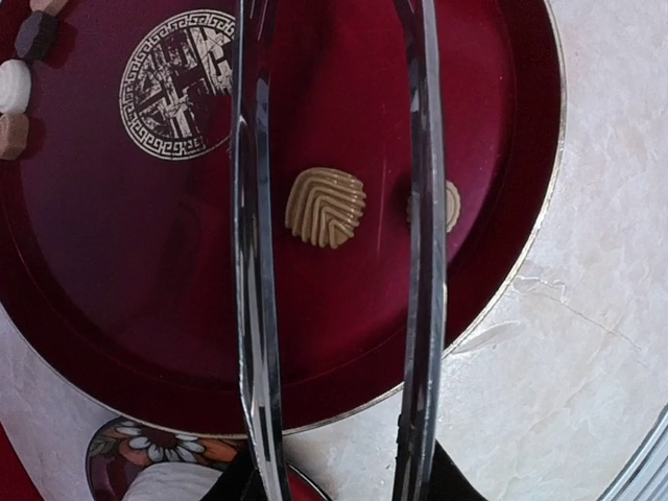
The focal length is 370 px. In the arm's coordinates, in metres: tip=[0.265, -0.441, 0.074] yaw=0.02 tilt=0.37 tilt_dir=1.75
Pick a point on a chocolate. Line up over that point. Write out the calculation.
Chocolate: pixel (326, 203)
Spot straight below the gripper: (346, 361)
Error right in the picture ≈ -0.006 m
Error up in the picture ≈ 0.065 m
Picture right, in the arm's axes = (cos(yaw), sin(yaw)) = (cos(0.02), sin(0.02)) = (1.000, 0.020)
Picture up, in the arm's axes = (-sin(yaw), cos(yaw)) = (-0.020, 1.000)
Move = error right · picture right + error up · picture up = -0.006 · (1.000, 0.020) + 0.065 · (-0.020, 1.000) = (-0.007, 0.065) m
New position = tip + move = (0.265, -0.441) + (-0.007, 0.065) = (0.258, -0.376) m
Distance to move = √((-0.007)² + 0.065²) = 0.065 m
Already lined up (within 0.02 m)? 0.065 ≥ 0.02, so no
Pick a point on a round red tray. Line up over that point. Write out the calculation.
Round red tray: pixel (117, 286)
Spot straight below the gripper: (346, 361)
Error right in the picture ≈ -0.109 m
Error up in the picture ≈ 0.030 m
Picture right, in the arm's axes = (cos(yaw), sin(yaw)) = (cos(0.02), sin(0.02)) = (1.000, 0.020)
Picture up, in the arm's axes = (-sin(yaw), cos(yaw)) = (-0.020, 1.000)
Move = error right · picture right + error up · picture up = -0.109 · (1.000, 0.020) + 0.030 · (-0.020, 1.000) = (-0.110, 0.028) m
New position = tip + move = (0.265, -0.441) + (-0.110, 0.028) = (0.155, -0.413) m
Distance to move = √((-0.110)² + 0.028²) = 0.114 m
Already lined up (within 0.02 m)? 0.114 ≥ 0.02, so no
